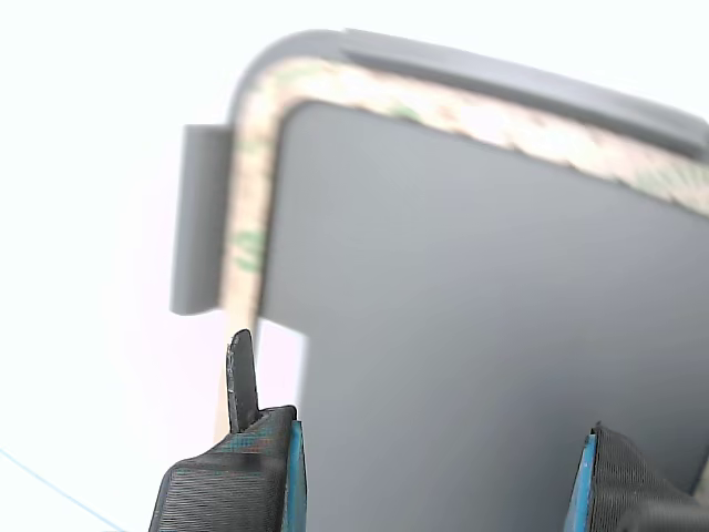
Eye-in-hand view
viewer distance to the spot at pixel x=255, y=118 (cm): 20
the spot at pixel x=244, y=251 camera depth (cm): 21
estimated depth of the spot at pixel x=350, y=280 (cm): 21
